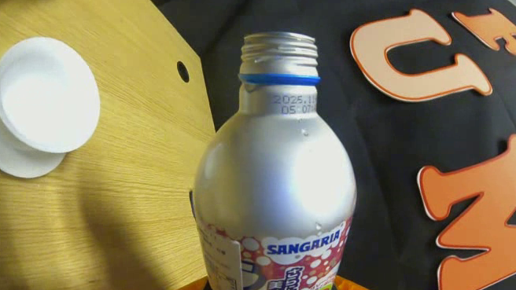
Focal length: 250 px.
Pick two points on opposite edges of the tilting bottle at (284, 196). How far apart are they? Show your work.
Physical size ≈ 5.8 cm
Edge pixels: (197, 171), (352, 216)
Size in the image = √((352 - 197)² + (216 - 171)²) = 161 px
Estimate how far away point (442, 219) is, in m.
0.395
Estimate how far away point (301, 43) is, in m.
0.077
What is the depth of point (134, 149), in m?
0.299
